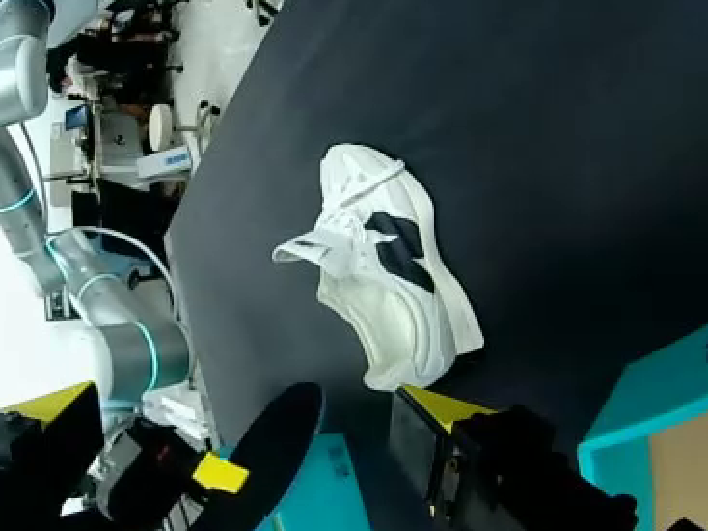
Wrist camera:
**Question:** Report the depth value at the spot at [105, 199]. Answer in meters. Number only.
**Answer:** 1.85

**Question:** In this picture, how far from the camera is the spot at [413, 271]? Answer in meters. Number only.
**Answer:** 0.39

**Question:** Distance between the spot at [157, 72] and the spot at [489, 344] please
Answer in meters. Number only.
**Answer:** 3.88

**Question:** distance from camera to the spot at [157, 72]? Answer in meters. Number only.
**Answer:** 3.18

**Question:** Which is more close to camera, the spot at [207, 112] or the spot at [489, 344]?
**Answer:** spot at [489, 344]

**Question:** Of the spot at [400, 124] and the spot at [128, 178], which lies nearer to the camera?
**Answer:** spot at [400, 124]

